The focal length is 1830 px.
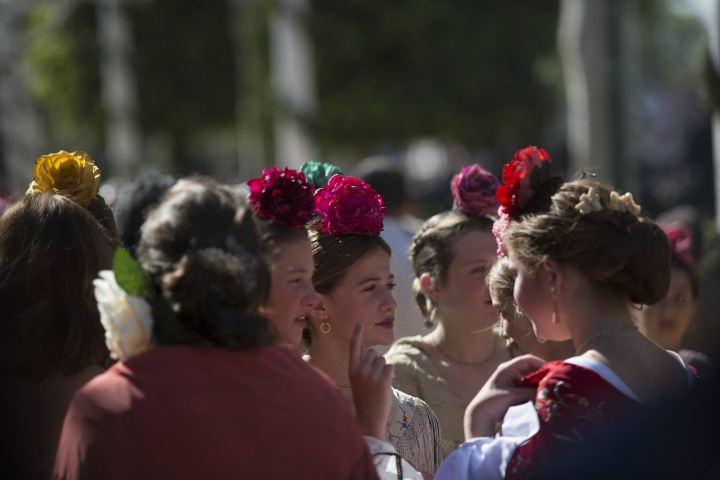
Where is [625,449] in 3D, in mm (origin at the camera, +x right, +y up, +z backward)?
(530, -418, -3641)

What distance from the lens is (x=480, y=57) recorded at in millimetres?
33031

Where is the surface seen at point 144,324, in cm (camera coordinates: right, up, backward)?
(-47, -18, -398)

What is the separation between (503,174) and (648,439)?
1.85m

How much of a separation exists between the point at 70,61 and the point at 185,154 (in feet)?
27.9

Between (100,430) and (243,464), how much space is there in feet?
0.98

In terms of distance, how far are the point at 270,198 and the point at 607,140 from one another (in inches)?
450

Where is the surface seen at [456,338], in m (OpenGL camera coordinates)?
(0.41, -0.42, -7.80)

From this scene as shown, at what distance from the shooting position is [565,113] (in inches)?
1484

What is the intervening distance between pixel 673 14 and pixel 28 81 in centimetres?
2268

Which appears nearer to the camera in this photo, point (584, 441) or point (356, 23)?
point (584, 441)

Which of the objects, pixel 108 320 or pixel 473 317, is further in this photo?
pixel 473 317

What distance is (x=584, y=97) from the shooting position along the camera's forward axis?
1669 centimetres

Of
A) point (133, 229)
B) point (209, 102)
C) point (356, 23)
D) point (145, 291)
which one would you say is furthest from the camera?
point (209, 102)

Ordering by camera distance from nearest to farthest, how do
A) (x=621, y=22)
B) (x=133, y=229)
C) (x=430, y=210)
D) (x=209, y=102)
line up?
(x=133, y=229) < (x=621, y=22) < (x=430, y=210) < (x=209, y=102)

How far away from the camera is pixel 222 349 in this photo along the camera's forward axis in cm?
389

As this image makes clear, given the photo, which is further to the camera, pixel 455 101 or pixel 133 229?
pixel 455 101

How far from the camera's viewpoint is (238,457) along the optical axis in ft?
12.2

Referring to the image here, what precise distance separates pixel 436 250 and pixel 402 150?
3519 centimetres

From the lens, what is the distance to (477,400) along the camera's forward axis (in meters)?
4.76

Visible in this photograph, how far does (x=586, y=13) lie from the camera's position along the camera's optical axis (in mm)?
16156

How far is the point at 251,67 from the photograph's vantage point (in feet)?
113

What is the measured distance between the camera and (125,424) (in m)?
3.69
